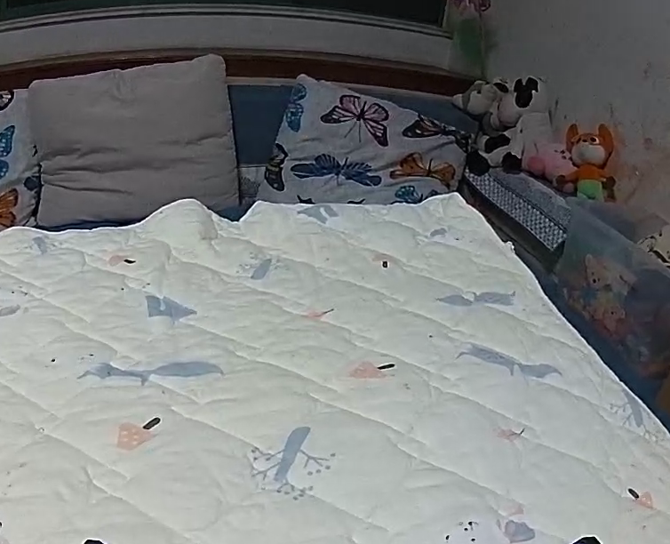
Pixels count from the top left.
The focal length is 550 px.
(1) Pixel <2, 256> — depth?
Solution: I'd say 0.526 m.
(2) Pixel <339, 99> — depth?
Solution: I'd say 1.629 m.
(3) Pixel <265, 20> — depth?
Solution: I'd say 2.176 m.
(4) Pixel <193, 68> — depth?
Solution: I'd say 1.498 m.
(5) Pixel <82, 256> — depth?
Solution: I'd say 0.529 m.
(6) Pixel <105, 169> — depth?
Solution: I'd say 1.458 m.
